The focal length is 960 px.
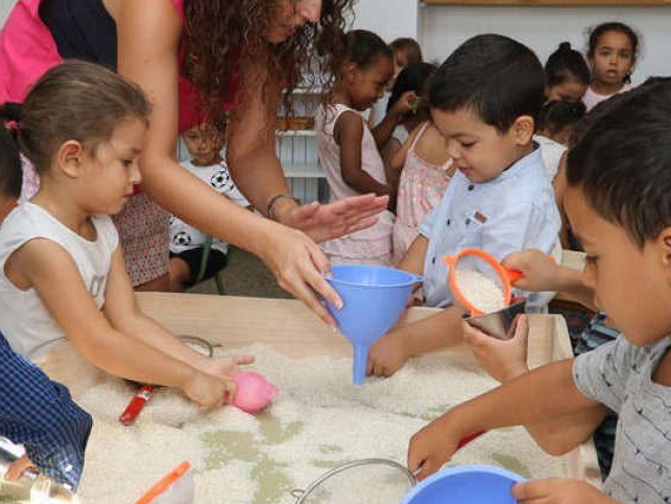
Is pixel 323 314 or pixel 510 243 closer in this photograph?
pixel 323 314

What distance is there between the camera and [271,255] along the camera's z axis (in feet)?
4.29

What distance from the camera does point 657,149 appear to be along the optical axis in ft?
2.68

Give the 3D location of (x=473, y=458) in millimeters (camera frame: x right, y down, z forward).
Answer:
(168, 252, 1208)

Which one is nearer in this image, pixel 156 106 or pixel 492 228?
pixel 156 106

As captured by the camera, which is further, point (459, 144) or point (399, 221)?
point (399, 221)

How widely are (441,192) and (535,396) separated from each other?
1445 millimetres

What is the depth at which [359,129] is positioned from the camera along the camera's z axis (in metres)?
3.17

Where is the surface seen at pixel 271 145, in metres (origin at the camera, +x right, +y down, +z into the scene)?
(-0.12, -0.20, 1.79)

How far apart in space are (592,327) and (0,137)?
0.94 metres

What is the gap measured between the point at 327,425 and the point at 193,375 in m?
0.19

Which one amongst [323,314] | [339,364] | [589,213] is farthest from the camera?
[339,364]

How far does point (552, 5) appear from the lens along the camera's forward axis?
170 inches

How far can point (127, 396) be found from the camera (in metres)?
1.34

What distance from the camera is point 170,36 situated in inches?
56.2

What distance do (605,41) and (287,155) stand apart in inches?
59.8

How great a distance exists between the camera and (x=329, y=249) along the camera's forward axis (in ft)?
8.42

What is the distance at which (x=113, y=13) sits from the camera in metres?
1.46

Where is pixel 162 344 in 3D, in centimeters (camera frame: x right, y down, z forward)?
(-26, 14, 143)

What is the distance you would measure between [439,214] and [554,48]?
293cm

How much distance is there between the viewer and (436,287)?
1790 millimetres

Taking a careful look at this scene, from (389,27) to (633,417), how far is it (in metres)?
3.51

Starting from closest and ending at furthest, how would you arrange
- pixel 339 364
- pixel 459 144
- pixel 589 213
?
pixel 589 213 → pixel 339 364 → pixel 459 144
